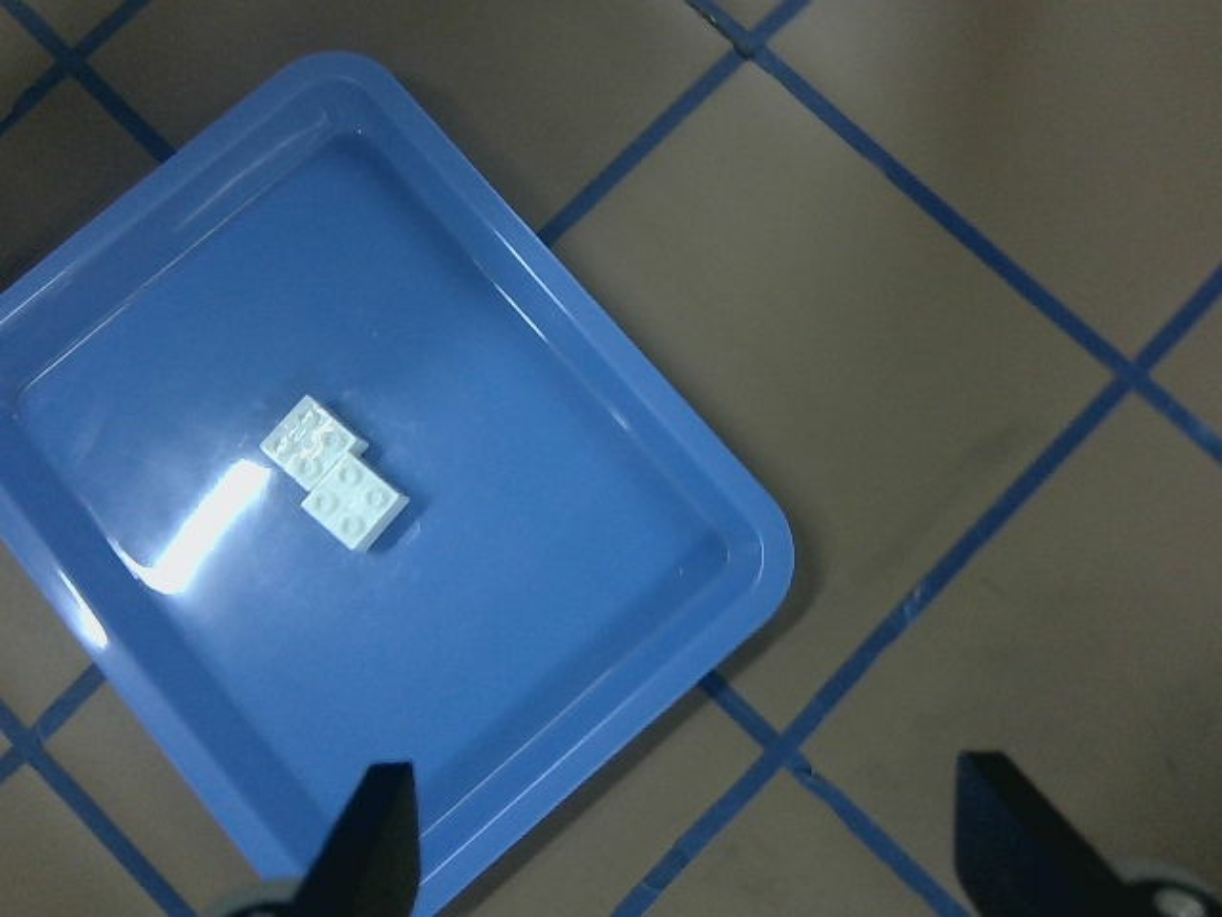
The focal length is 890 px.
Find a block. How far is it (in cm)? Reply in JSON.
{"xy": [354, 505], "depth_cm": 39.5}
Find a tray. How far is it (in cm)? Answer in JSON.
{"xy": [583, 549], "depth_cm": 40.8}
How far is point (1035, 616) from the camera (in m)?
0.398
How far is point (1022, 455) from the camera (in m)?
0.407
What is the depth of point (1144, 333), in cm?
41.2
